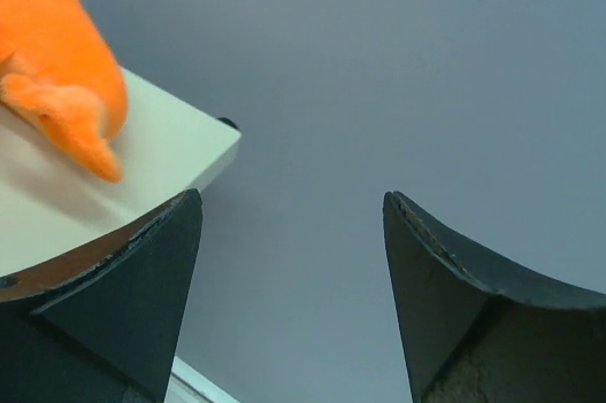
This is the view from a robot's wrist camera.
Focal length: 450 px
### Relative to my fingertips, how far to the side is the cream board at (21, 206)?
left by 0.126 m

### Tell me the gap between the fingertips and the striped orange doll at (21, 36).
~0.158 m

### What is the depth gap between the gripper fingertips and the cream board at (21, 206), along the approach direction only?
~0.024 m

